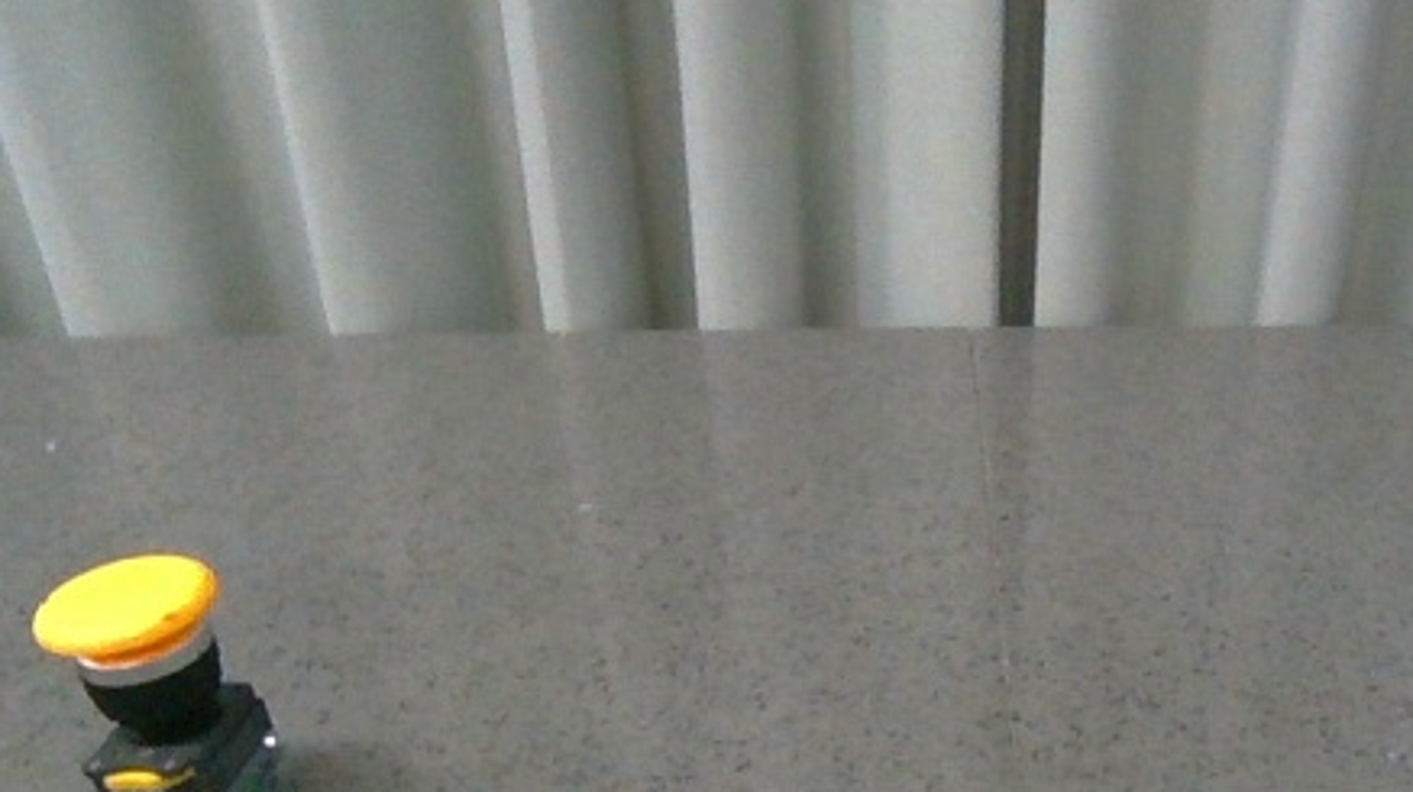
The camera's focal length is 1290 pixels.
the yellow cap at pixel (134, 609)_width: 3.8cm
